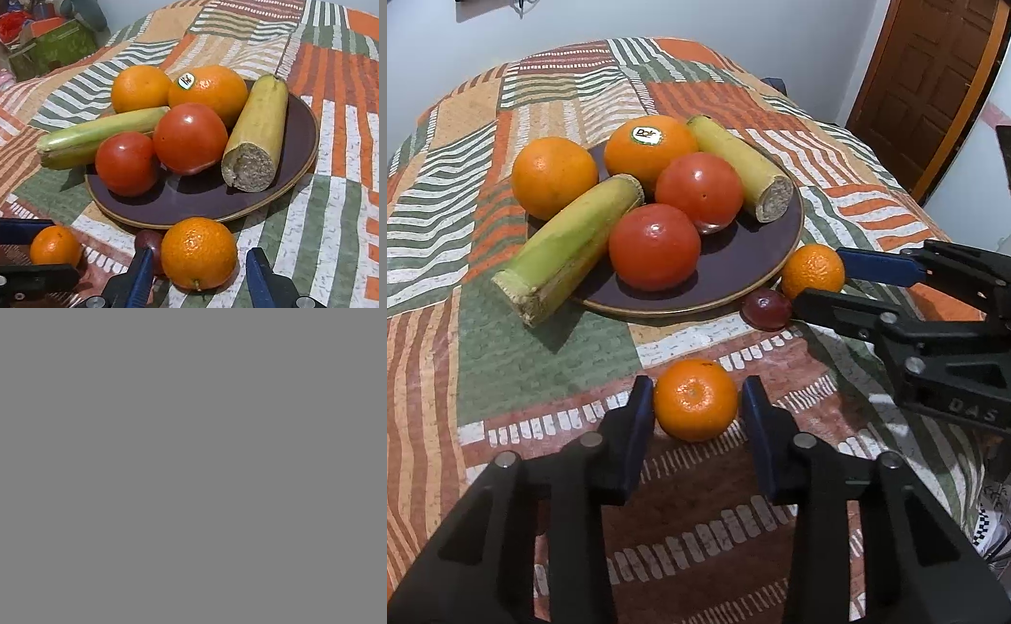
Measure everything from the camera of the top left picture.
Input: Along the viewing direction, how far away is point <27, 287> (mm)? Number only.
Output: 95
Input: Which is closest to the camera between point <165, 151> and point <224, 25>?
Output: point <165, 151>
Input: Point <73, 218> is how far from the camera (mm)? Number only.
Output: 173
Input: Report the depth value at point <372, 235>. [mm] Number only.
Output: 124
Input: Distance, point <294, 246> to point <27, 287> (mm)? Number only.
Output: 145
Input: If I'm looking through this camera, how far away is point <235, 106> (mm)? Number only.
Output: 197
